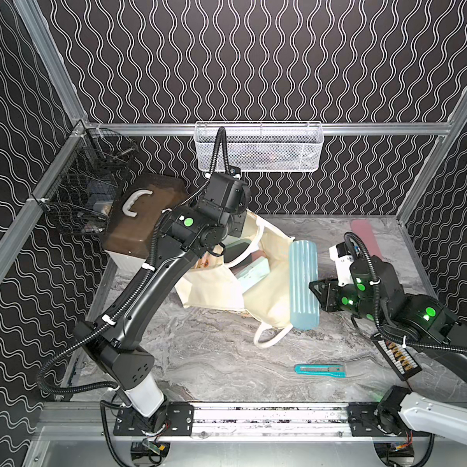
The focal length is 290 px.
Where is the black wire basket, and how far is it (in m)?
(99, 159), 1.004 m
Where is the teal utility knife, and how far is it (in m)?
(333, 370), 0.834 m
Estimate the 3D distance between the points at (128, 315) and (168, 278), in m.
0.079
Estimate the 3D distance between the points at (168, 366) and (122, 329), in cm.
48.7
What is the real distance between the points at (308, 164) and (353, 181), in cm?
31.3
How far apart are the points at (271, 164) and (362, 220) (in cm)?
52.6
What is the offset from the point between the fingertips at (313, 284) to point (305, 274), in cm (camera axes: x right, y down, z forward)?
-1.8, -2.2, 1.1
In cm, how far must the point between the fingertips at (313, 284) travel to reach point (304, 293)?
3.3
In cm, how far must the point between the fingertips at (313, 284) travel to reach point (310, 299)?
3.8
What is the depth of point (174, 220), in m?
0.480
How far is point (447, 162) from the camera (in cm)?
99.5
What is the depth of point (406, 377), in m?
0.814
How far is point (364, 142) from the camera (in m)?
1.012
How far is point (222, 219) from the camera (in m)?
0.533
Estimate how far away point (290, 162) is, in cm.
91.0
